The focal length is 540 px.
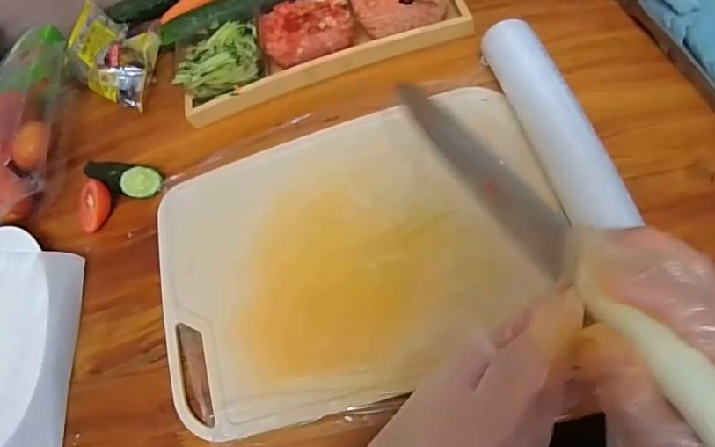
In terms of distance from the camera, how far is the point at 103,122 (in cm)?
60.2

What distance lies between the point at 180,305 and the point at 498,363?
31.5 cm

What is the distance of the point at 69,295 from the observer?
0.465 m

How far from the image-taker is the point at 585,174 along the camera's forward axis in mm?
362

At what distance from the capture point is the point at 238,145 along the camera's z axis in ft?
1.673

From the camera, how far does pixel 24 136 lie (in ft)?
1.751

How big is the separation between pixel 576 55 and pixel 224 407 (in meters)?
0.432

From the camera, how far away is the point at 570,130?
1.247 feet

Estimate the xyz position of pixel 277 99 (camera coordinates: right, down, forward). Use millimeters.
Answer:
(-77, -119, 506)

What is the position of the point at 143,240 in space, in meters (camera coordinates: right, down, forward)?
(-0.203, 0.011, 0.486)

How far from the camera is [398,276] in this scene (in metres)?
0.401

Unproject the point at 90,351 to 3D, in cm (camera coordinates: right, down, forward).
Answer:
(-25.6, 10.9, 45.8)

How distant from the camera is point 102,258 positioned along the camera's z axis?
0.496 meters

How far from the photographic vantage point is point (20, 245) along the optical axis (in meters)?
0.509
